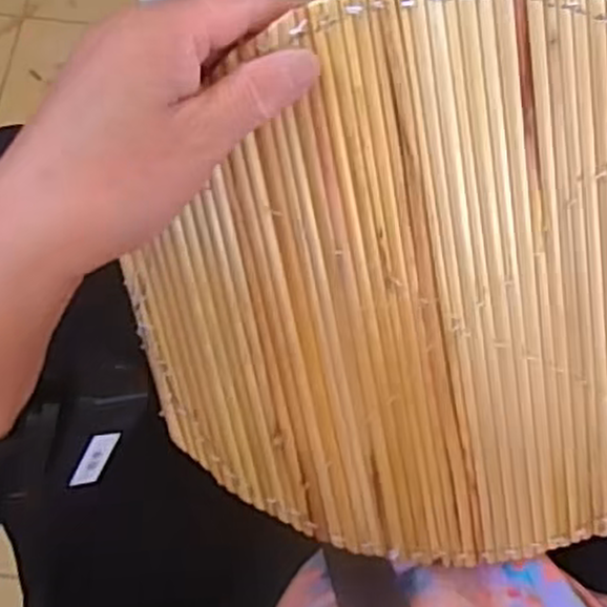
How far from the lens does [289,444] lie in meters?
0.359

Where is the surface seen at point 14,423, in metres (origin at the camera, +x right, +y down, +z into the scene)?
(-0.098, 0.039, 0.278)

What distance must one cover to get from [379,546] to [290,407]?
0.281ft

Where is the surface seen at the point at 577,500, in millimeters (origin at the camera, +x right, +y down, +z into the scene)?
(123, 86, 363)

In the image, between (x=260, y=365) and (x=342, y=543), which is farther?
(x=342, y=543)

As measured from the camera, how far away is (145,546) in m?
0.415

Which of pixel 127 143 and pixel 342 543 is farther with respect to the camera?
pixel 342 543

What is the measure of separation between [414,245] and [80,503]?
0.223 metres

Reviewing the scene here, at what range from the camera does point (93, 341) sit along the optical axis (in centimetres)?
31.2

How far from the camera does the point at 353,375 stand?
13.31 inches

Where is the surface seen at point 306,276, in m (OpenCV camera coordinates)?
(0.001, -0.012, 0.318)

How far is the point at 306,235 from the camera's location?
12.14 inches

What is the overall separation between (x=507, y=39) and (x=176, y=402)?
0.679ft

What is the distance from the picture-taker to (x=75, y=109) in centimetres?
23.5

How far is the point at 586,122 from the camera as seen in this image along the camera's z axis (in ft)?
0.900

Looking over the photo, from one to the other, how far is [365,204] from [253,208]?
0.044 metres

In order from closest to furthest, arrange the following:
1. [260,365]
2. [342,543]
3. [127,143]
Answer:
[127,143] < [260,365] < [342,543]

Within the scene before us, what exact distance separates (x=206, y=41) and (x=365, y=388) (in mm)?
162

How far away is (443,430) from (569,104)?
15.0cm

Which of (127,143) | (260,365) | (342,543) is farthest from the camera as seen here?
(342,543)

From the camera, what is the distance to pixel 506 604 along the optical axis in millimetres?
382

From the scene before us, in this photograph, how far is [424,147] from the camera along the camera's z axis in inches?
11.23
